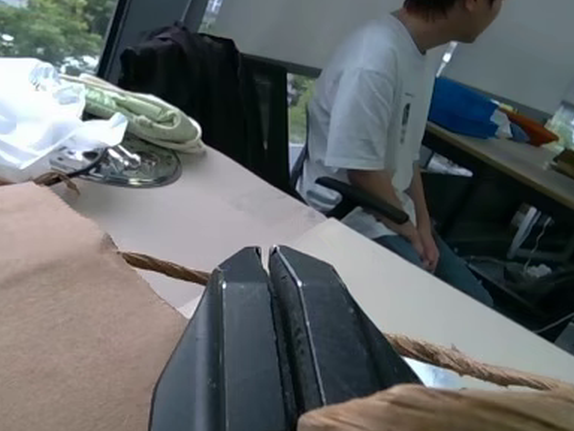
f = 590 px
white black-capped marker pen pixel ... can't see any white black-capped marker pen
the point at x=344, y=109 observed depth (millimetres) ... 1212
